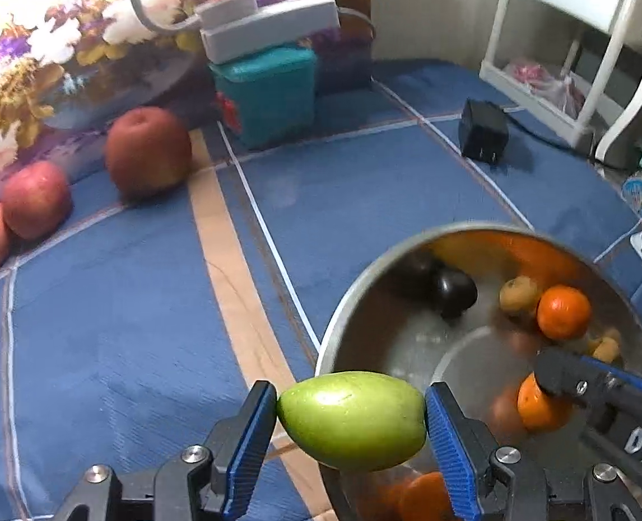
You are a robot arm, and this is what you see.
[INFO] farther target (the surface at (134,248), the surface at (487,23)): The surface at (487,23).
[INFO] the surface at (354,308) z distance from camera: 16.6 cm.
[INFO] the surface at (605,296) range from camera: 17.7 cm.
[INFO] the surface at (166,106) depth (from camera): 29.7 cm.
[INFO] depth at the surface at (390,142): 30.3 cm.
[INFO] dist the surface at (166,106) to the surface at (390,142): 22.4 cm.
[INFO] the surface at (420,364) depth value: 18.1 cm.
